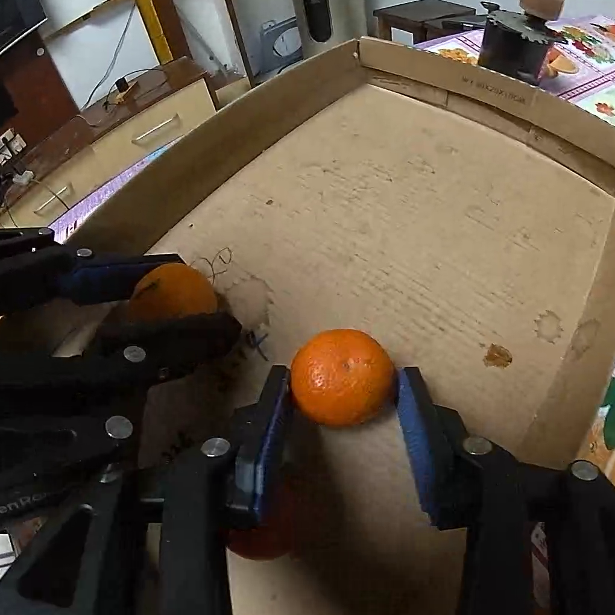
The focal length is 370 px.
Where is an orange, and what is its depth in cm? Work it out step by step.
Position in the image: (343, 373)
Edges: (290, 377), (394, 377)
Size in pixels = 394 − 290 = 104 px
True size ≈ 3.2 cm
Distance = focal length × true size / size in pixels = 370 × 3.2 / 104 = 11.4 cm
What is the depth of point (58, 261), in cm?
11.3
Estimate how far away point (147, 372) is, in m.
0.090
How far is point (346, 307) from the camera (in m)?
0.149
